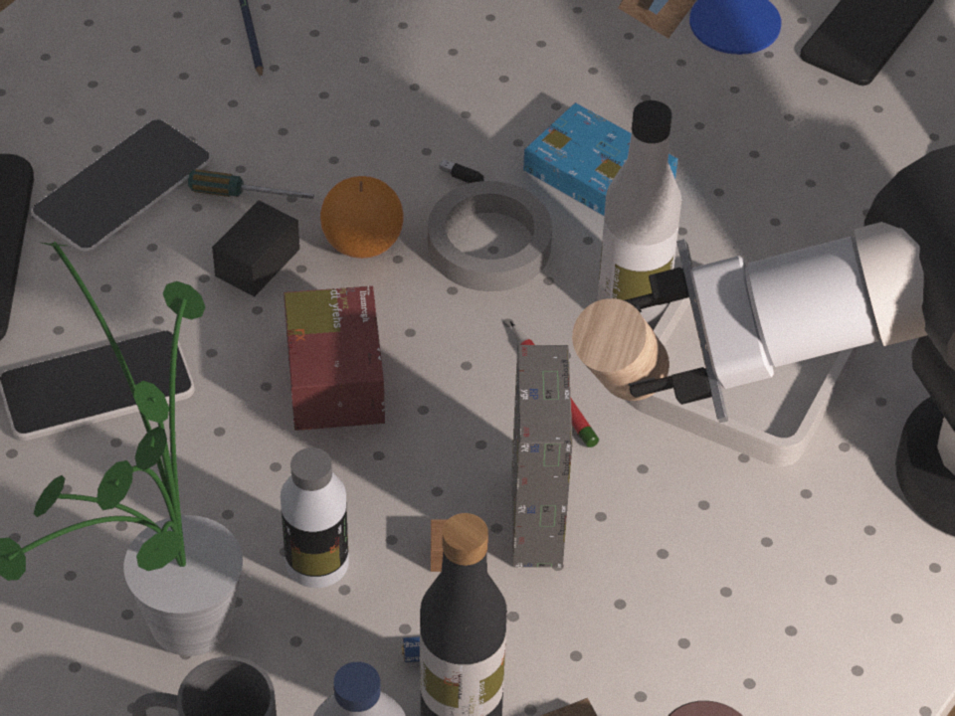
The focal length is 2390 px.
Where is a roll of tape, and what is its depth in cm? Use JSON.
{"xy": [482, 268], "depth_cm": 199.7}
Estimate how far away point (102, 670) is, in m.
1.771
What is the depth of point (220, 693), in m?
1.703
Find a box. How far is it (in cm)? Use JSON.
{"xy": [541, 454], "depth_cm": 172.5}
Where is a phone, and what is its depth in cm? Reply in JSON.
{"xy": [89, 385], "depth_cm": 193.1}
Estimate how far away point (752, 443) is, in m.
1.893
